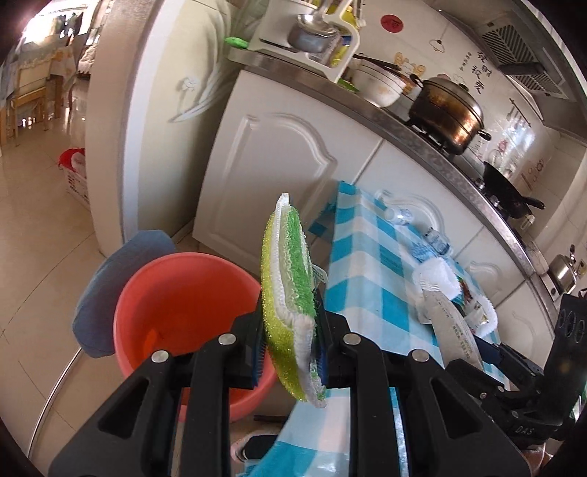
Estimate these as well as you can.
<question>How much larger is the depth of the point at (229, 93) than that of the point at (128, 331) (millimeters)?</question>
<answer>Around 379 mm deeper.</answer>
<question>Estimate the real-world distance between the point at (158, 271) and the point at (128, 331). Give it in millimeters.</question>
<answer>I'd say 94 mm.</answer>
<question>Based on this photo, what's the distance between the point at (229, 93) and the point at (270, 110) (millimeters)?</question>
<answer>Roughly 223 mm in a straight line.</answer>
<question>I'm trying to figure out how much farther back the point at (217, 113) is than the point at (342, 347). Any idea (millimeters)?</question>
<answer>Just about 557 mm.</answer>
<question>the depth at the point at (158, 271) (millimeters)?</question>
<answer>That's 266 mm.</answer>
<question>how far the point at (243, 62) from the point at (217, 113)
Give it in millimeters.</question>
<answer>I get 246 mm.</answer>
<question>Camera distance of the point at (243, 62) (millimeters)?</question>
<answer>The depth is 421 mm.</answer>
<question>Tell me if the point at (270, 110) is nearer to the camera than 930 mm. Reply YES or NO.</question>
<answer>YES</answer>
